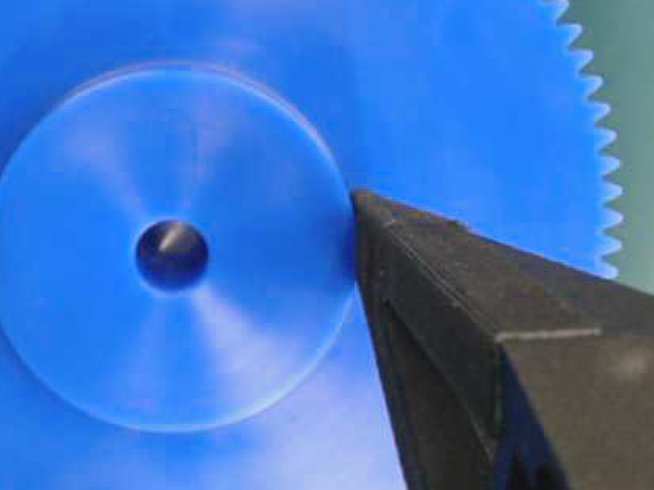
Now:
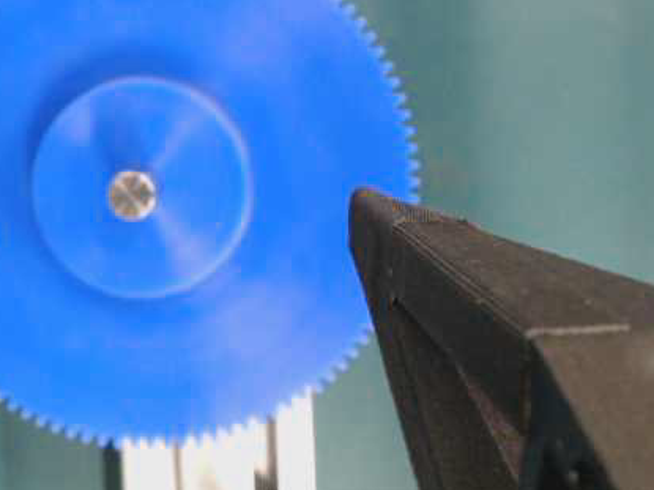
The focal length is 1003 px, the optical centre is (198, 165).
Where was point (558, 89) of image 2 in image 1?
out of view
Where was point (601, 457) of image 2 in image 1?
on the gripper
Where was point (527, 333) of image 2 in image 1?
on the gripper
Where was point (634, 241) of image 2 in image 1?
out of view
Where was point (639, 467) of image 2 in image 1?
on the gripper
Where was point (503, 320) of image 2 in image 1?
on the gripper
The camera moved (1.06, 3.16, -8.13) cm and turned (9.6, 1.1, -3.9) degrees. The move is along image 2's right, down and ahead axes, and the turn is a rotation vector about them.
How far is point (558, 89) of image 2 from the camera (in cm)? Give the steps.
In image 1: out of view, so can't triangulate
Estimated depth ≈ 33.0 cm
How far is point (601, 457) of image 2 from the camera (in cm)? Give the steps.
In image 1: it moves with the camera, so can't triangulate
Estimated depth ≈ 8.6 cm
